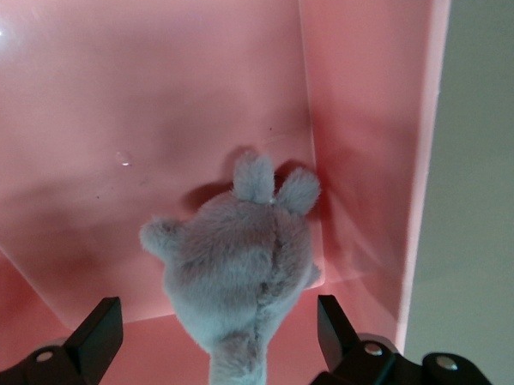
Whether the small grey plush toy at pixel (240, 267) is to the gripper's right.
yes
